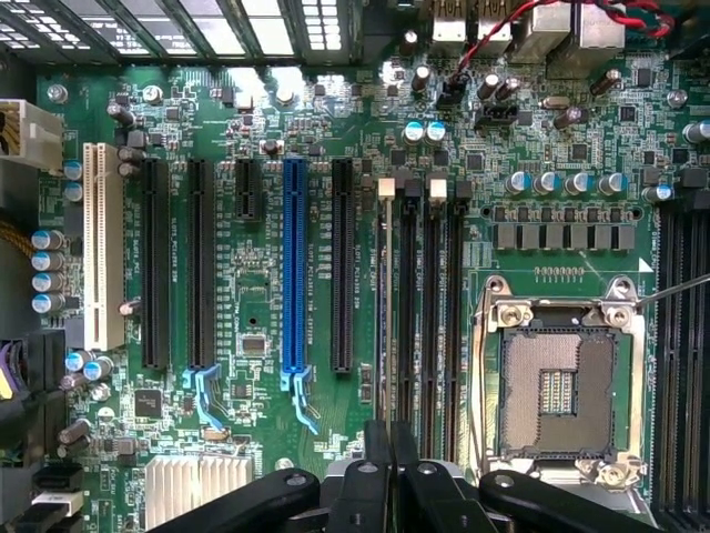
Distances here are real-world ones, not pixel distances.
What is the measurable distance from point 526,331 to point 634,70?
12.4 centimetres

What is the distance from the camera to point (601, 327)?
0.191 m

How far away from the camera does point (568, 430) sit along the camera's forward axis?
0.192 meters

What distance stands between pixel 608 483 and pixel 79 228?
257mm

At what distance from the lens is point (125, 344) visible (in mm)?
194

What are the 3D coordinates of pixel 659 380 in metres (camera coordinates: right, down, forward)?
(0.136, 0.048, 0.193)

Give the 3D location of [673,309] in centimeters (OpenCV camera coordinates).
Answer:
(14.2, 1.7, 19.1)

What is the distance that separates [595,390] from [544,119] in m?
0.122

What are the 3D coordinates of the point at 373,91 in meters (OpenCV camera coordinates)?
(0.008, -0.079, 0.191)

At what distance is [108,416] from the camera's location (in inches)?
7.69

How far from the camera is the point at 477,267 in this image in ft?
0.630

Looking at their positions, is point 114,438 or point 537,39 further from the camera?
point 114,438

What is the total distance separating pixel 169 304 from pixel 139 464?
75mm

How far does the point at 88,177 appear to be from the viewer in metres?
0.177

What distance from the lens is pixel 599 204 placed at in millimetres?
191

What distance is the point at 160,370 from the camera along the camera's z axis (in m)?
0.195

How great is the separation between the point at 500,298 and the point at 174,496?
0.167 meters

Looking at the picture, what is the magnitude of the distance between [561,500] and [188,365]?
15.4 cm

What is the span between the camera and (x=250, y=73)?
0.191 metres
